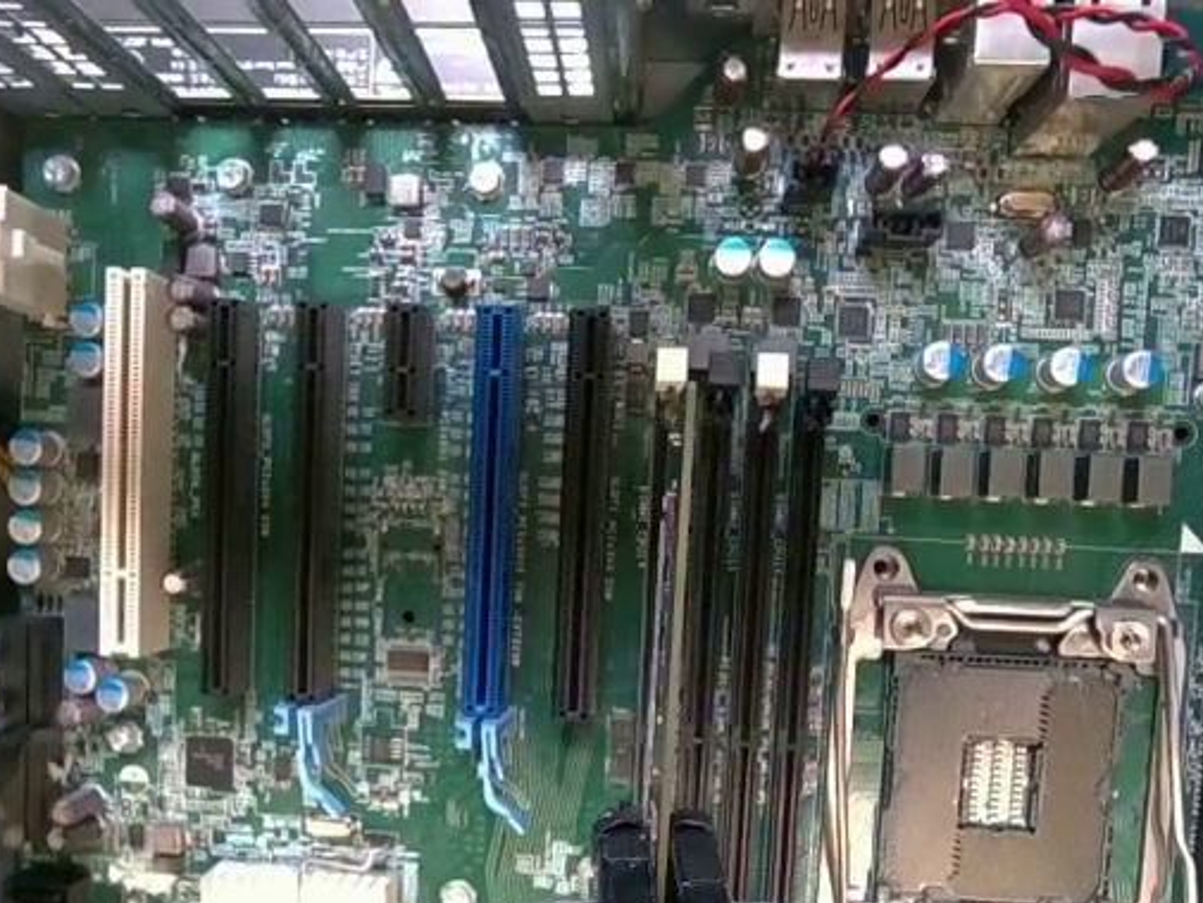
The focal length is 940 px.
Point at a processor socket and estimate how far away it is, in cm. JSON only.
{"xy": [1001, 775], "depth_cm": 20.8}
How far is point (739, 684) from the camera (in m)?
0.21
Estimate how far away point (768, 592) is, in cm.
20.8
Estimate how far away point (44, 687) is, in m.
0.22
